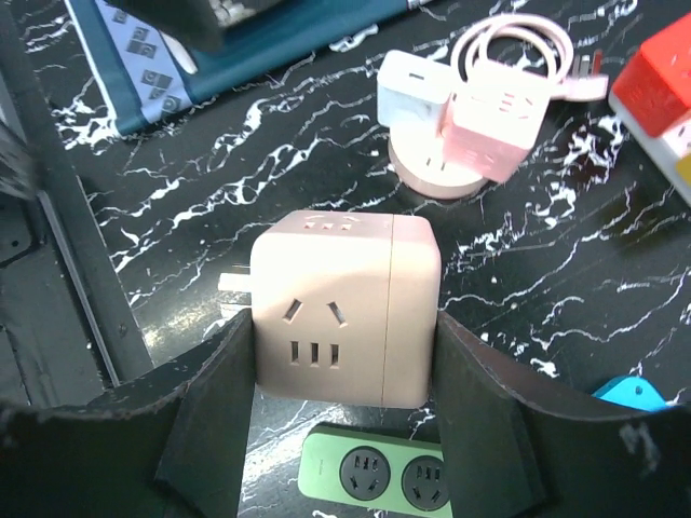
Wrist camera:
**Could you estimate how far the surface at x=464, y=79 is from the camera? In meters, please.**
0.400 meters.

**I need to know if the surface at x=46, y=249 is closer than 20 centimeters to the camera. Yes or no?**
no

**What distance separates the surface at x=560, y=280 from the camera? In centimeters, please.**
About 35.5 centimeters.

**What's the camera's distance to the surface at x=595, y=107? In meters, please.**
Maybe 0.389 meters.

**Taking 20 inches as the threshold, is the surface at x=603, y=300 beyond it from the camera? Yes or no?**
no

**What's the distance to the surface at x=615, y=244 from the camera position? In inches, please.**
I'd estimate 14.2 inches.

